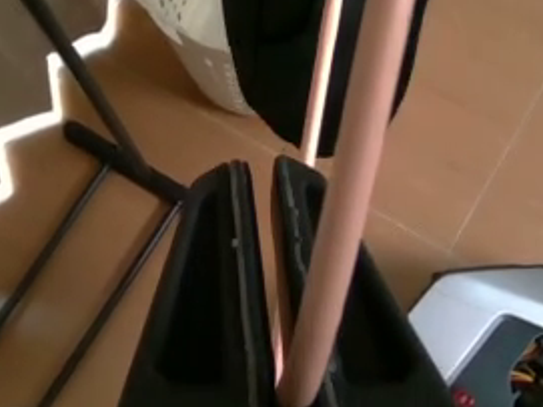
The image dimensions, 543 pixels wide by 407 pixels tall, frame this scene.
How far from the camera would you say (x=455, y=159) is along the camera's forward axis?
1.28 m

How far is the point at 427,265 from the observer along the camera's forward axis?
121.9 cm

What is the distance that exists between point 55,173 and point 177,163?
0.25 metres

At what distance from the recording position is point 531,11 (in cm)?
137.8

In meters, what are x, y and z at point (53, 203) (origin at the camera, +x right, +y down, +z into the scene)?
(-0.438, -0.001, 1.283)

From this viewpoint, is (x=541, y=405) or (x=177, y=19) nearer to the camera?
(x=541, y=405)

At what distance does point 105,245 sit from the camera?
125.1cm

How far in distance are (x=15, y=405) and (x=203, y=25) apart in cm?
83.8

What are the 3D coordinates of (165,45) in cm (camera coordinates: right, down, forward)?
(-22.6, -33.5, 137.9)

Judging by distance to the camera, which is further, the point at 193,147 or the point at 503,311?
the point at 193,147

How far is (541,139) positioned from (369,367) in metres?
1.30

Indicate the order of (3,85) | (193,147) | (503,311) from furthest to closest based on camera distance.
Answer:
(193,147) > (3,85) > (503,311)

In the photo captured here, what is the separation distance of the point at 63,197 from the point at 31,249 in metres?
0.12

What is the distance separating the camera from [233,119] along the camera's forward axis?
51.97 inches

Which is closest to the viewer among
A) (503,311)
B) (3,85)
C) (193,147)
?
(503,311)

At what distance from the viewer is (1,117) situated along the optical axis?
1236mm

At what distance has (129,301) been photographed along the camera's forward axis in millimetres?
1220

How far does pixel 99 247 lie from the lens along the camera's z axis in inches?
49.23

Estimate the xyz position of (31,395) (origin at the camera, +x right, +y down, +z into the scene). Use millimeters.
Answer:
(-443, 355, 1169)

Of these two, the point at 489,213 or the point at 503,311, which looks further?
the point at 489,213

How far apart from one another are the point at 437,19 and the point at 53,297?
947 mm

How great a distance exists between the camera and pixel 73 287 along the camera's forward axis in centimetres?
122.8

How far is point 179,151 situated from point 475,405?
28.05 inches
